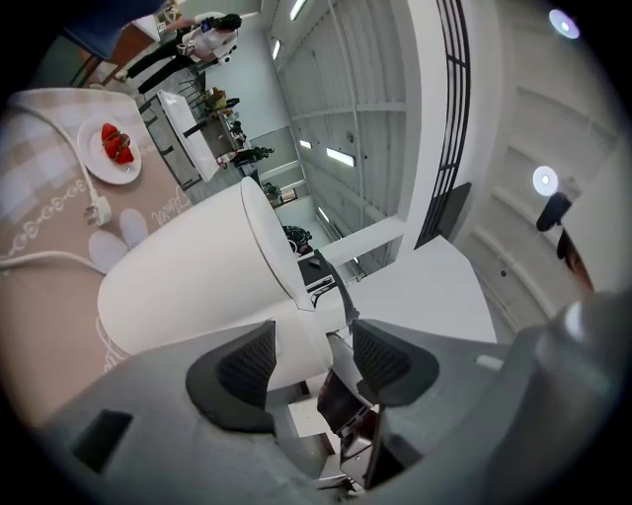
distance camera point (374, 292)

2.45 metres.

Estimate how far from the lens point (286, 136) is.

4.52 metres.

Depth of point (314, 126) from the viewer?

3.65 metres.

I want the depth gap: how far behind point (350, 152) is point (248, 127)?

1.13 metres.

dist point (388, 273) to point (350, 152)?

2.64 metres.

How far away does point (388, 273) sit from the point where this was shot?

2.59 metres.

